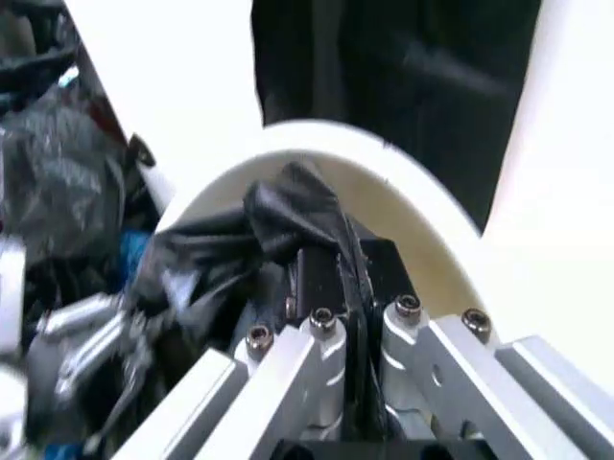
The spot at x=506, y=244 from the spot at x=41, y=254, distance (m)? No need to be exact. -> roughly 0.72 m
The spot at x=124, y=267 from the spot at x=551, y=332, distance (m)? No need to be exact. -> roughly 0.74 m
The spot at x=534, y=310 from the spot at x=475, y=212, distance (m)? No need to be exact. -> roughly 0.19 m
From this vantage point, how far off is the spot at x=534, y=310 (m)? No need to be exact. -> roughly 0.39 m
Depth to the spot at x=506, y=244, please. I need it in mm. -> roughly 368 mm
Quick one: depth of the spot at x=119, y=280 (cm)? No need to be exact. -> roughly 64 cm
